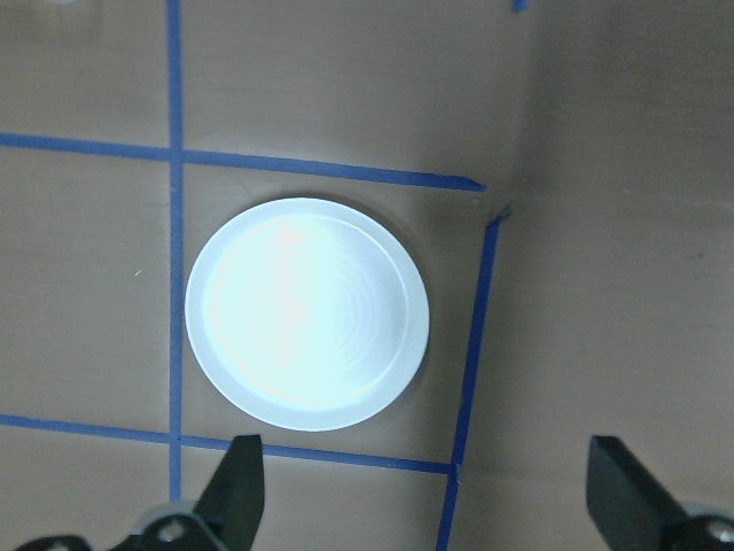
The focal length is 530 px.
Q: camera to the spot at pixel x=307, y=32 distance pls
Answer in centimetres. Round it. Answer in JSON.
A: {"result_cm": 37}
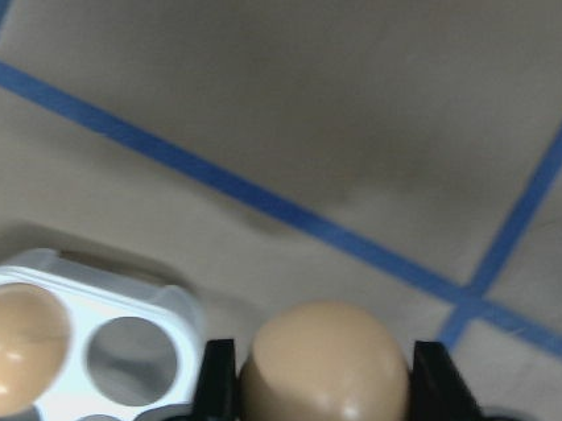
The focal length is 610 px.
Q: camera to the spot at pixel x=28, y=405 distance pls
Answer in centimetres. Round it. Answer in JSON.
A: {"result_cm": 23}
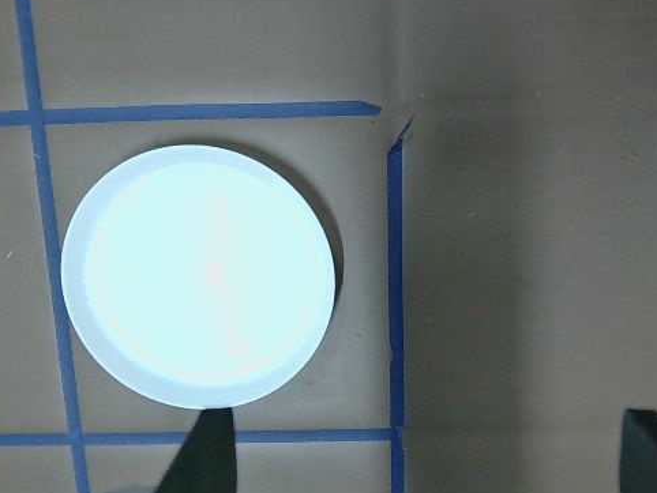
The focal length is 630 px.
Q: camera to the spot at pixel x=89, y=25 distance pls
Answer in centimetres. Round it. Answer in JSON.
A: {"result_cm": 41}
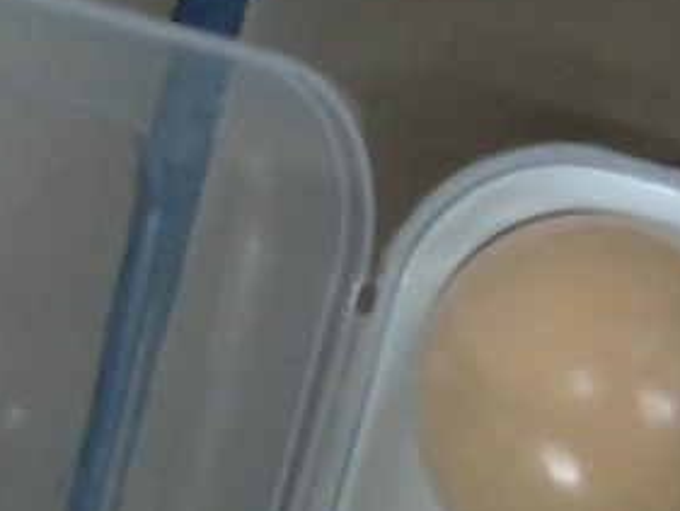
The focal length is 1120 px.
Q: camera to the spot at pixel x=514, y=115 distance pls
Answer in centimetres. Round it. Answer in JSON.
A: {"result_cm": 17}
